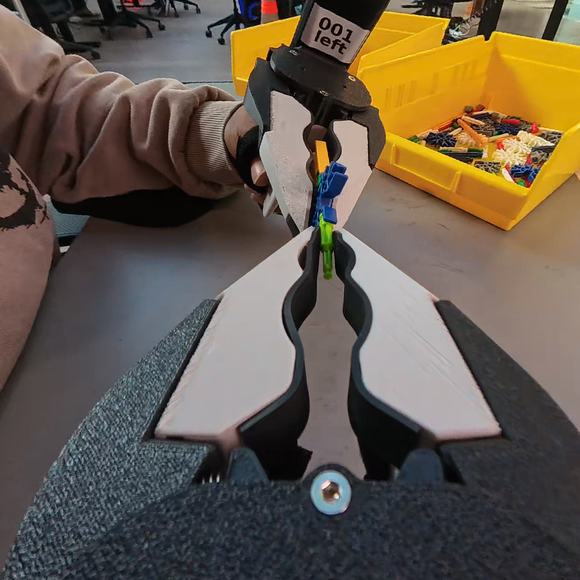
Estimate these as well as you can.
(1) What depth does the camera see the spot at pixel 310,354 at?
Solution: 9.4 inches
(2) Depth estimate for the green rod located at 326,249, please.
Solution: 5.3 inches
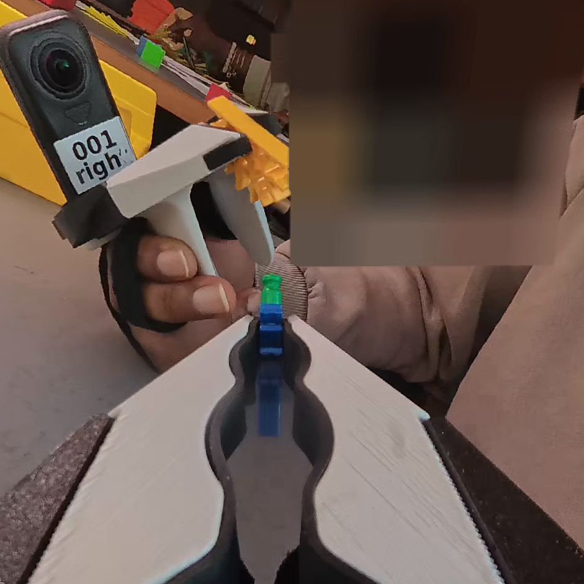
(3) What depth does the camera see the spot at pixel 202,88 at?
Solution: 38.0 inches
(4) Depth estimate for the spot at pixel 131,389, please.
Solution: 10.9 inches
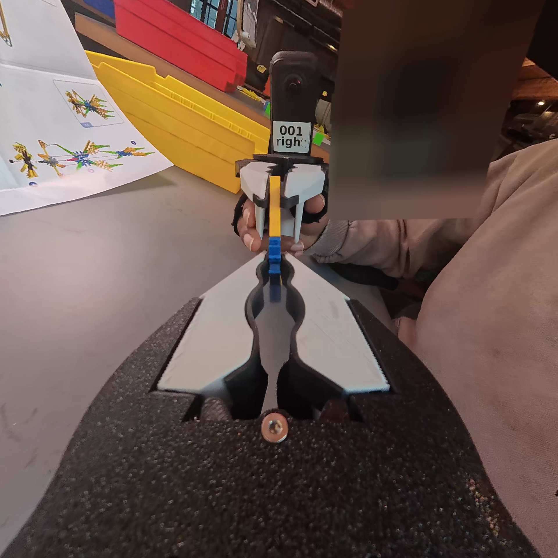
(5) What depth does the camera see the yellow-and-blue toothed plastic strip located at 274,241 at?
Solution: 5.2 inches
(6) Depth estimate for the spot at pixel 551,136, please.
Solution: 164.0 inches
